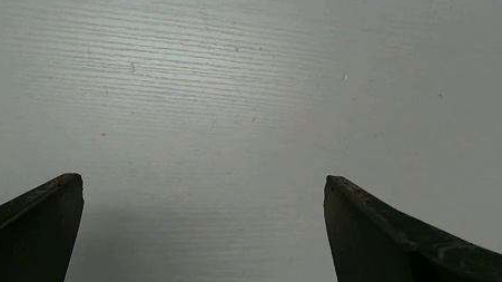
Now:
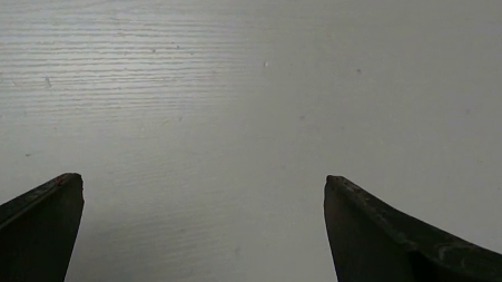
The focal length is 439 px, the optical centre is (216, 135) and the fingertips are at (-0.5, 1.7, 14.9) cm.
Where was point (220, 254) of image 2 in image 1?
[272, 260]
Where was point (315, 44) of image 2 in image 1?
[398, 61]
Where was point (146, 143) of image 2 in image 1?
[217, 139]
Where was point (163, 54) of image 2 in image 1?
[245, 53]
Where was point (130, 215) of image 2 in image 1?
[192, 209]
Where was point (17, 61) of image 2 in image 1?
[106, 43]
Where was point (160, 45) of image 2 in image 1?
[244, 44]
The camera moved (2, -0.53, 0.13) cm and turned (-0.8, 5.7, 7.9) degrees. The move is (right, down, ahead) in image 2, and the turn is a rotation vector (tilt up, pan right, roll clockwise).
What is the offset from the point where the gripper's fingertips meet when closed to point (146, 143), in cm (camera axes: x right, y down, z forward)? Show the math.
In image 1: (217, 139)
Lens distortion: small
Corrected for the turn = (217, 139) rotated by (0.8, -5.7, -7.9) degrees = (173, 136)
Shift in x = 173 - 146 = 27 px
Pixels from centre = 173 - 216 = -43 px
Depth = (focal length * move right - pixels from centre * move ahead) / shift = (439 * 2 - (-43) * 0.13) / 27 = (878 - (-5.59)) / 27 = 883.59 / 27 = 32.7 cm
Right of the camera = (x - centre x) * depth / focal length = (146 - 216) * 32.7 / 439 = -5.2 cm
Down from the camera = (y - centre y) * depth / focal length = (143 - 135) * 32.7 / 439 = 0.6 cm
From the fingertips = (right, down, depth) - fingertips = (-5.2, 0.6, 32.7) - (-0.5, 1.7, 14.9) = (-4.7, -1.1, 17.8) cm
Between the fingers? no
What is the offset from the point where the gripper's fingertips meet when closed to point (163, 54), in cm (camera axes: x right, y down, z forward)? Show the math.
In image 1: (245, 53)
Lens distortion: small
Corrected for the turn = (245, 53) rotated by (0.8, -5.7, -7.9) degrees = (189, 46)
Shift in x = 189 - 163 = 26 px
Pixels from centre = 189 - 216 = -27 px
Depth = (focal length * move right - pixels from centre * move ahead) / shift = (439 * 2 - (-27) * 0.13) / 26 = (878 - (-3.51)) / 26 = 881.51 / 26 = 33.9 cm
Right of the camera = (x - centre x) * depth / focal length = (163 - 216) * 33.9 / 439 = -4.1 cm
Down from the camera = (y - centre y) * depth / focal length = (54 - 135) * 33.9 / 439 = -6.3 cm
From the fingertips = (right, down, depth) - fingertips = (-4.1, -6.3, 33.9) - (-0.5, 1.7, 14.9) = (-3.6, -8.0, 19.0) cm
Between the fingers? no
